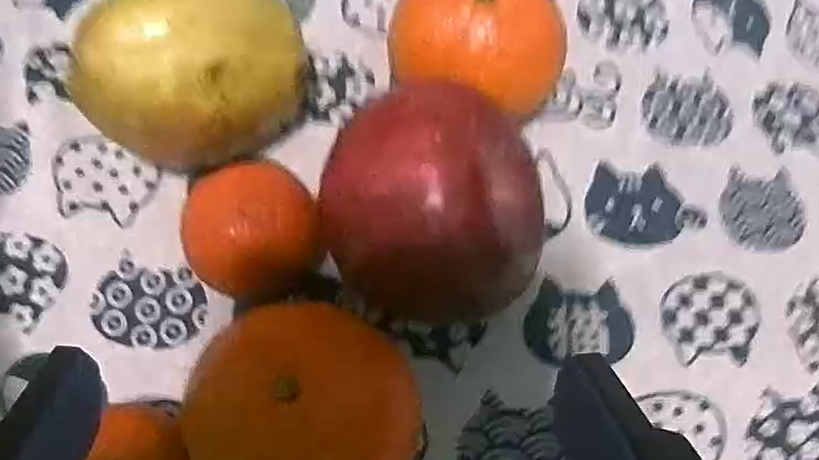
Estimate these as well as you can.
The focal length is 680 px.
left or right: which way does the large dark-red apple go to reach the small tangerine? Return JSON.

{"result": "left"}

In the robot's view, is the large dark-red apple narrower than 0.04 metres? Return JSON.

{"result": false}

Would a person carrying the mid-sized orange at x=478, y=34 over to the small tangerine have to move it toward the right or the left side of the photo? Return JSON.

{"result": "left"}

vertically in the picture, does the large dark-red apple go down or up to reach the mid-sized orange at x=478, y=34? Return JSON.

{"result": "up"}

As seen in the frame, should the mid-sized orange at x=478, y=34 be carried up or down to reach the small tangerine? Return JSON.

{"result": "down"}

